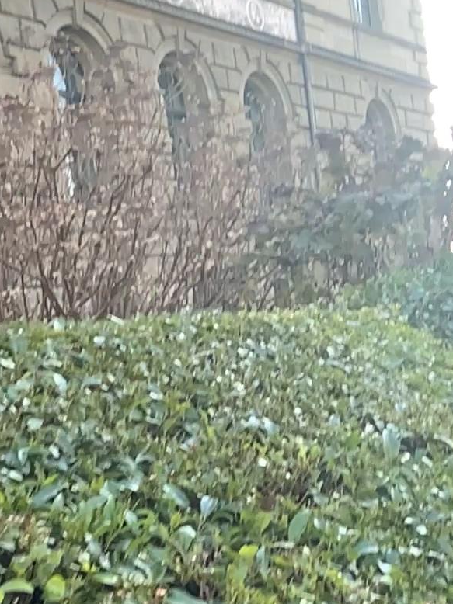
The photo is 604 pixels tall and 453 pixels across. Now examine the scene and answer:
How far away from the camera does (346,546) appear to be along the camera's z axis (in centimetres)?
231

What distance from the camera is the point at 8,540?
197 centimetres

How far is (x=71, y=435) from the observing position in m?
2.50

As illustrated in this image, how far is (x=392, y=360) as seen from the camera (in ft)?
11.9

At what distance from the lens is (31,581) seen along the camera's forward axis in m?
1.89

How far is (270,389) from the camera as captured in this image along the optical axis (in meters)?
3.19
